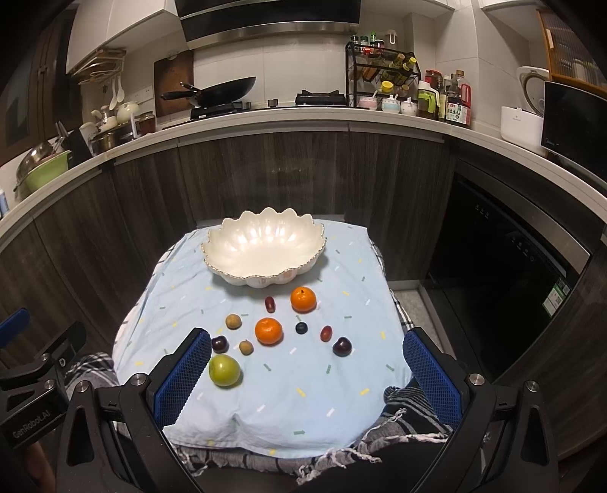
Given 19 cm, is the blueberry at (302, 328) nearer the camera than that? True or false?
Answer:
False.
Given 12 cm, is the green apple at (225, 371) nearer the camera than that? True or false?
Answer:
False.
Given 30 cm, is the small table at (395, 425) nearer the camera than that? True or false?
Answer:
True.
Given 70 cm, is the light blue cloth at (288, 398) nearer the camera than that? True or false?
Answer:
True.
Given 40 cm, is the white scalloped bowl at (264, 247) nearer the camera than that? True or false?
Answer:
False.
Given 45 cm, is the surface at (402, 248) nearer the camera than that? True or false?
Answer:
False.
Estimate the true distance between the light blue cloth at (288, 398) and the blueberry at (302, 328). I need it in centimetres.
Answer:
The estimated distance from the blueberry at (302, 328) to the light blue cloth at (288, 398) is 12.6 cm.
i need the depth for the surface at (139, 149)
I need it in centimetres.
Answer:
From the lens, the surface at (139, 149) is about 63.5 cm away.
